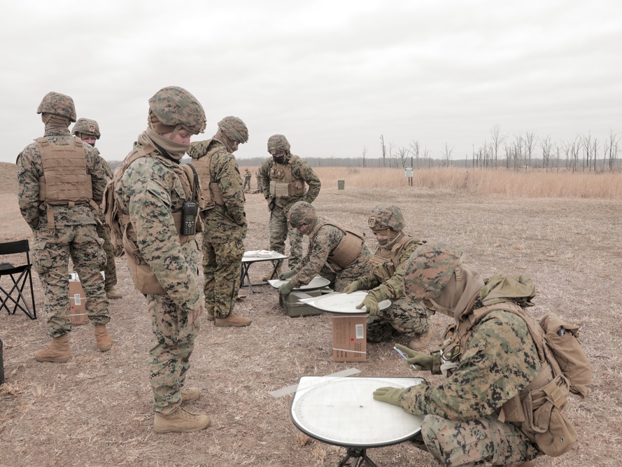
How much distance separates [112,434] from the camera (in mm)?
3244

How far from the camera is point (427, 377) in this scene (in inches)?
156

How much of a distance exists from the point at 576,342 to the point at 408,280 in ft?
2.80

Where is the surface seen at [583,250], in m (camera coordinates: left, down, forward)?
(-5.22, 0.32, 8.82)

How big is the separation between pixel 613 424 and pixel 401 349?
6.02ft

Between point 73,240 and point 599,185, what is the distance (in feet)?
64.6

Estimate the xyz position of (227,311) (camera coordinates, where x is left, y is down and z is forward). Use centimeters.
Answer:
(94, 89, 524)

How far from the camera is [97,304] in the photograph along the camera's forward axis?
14.7 feet

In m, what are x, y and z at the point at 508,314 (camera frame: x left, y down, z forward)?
(-0.91, 0.37, 2.14)

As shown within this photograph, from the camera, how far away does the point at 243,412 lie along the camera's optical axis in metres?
3.52

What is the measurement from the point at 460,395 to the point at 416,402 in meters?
0.21

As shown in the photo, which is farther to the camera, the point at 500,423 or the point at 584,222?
the point at 584,222

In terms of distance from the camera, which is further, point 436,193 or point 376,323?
point 436,193

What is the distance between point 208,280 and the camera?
535 cm

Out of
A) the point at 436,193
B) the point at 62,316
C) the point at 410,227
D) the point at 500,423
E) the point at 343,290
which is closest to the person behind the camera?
the point at 500,423

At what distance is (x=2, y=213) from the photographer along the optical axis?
16.6 metres

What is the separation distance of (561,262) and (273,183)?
5066mm

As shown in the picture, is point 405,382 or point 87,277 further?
point 87,277

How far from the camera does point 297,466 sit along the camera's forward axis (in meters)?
2.90

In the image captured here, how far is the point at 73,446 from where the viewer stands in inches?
123

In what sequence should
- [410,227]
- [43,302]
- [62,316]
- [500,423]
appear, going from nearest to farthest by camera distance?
[500,423]
[62,316]
[43,302]
[410,227]

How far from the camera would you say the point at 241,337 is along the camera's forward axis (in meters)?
5.00

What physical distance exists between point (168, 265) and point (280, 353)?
218cm
